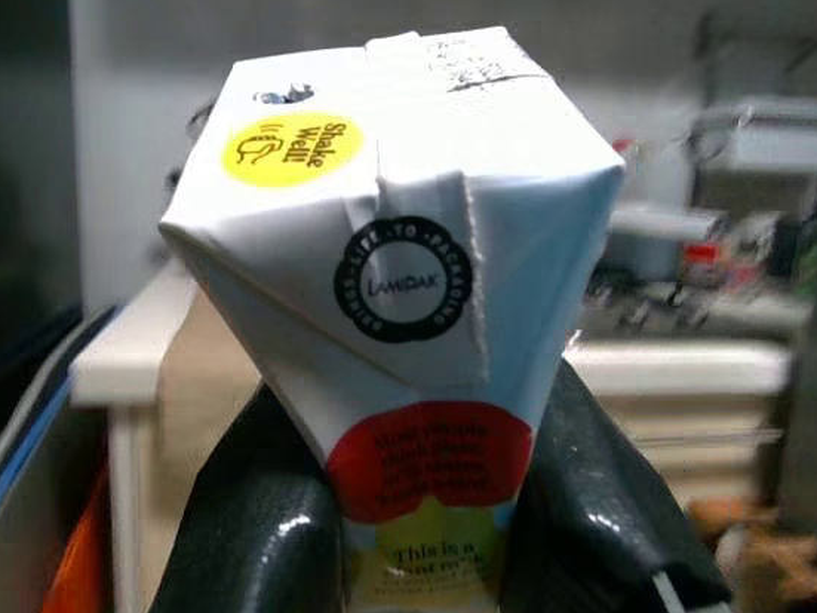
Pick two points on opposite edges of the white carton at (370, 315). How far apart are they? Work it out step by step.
True size ≈ 3.6 cm
Edges: (186, 261), (553, 369)
Apparent size = sqrt((553 - 186)^2 + (369 - 261)^2) = 383 px
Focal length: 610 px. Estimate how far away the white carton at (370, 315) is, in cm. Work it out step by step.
Distance = focal length * true size / apparent size = 610 * 3.6 / 383 = 5.7 cm
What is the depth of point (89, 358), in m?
0.553
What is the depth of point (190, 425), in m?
0.528
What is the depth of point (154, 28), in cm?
91.8
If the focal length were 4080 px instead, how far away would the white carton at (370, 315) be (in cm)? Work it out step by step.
Distance = focal length * true size / apparent size = 4080 * 3.6 / 383 = 38.3 cm
